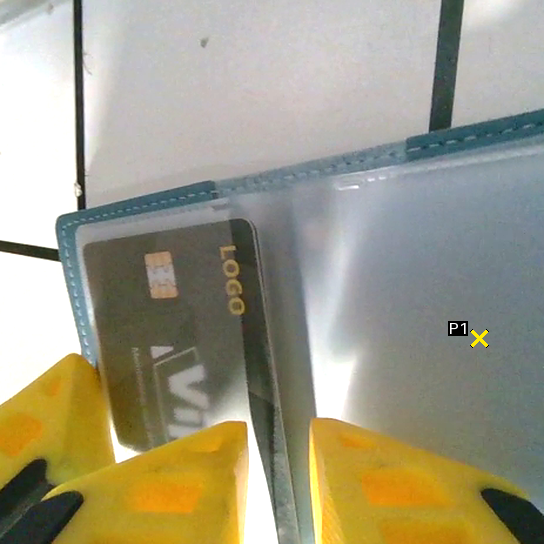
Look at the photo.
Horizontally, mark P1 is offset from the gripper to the right.
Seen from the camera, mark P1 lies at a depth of 8.2cm.
